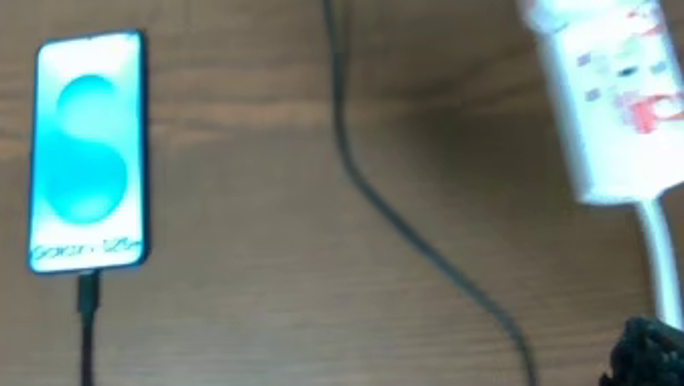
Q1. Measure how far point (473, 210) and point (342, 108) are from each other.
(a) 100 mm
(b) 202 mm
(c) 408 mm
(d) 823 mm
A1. a

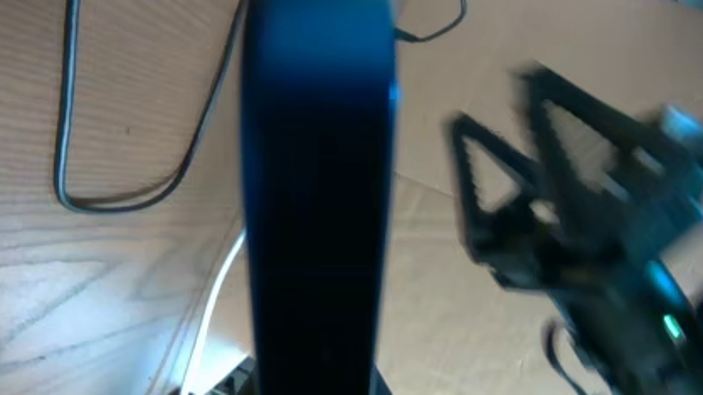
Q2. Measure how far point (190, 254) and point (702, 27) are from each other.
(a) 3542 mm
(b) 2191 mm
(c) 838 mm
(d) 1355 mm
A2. c

